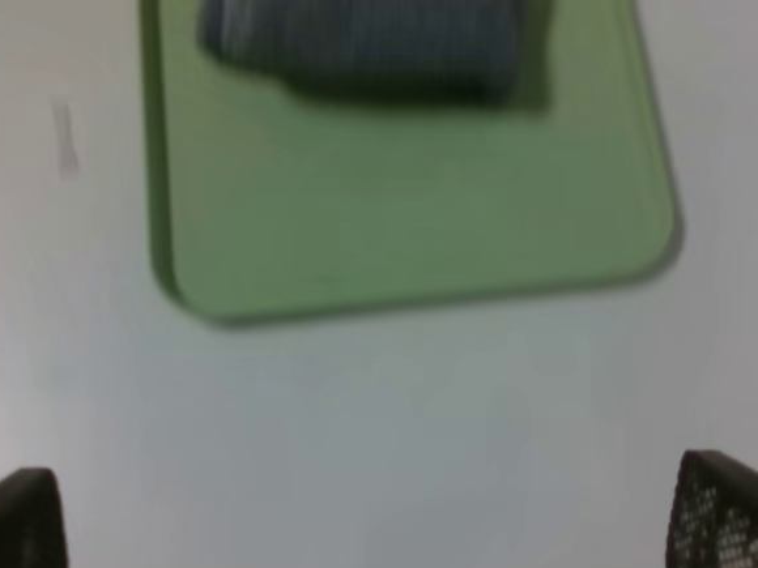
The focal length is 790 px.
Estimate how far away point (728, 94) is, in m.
0.422
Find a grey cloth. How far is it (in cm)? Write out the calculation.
Pixel: (329, 42)
Opposite edges: (207, 47), (522, 47)
Span in the image = 522 - 207 = 315 px
Real span: about 16.1 cm
Depth = focal length * real span / span in the image = 790 * 16.1 / 315 = 40.4 cm
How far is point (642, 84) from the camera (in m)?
0.421
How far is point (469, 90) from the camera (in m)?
0.422
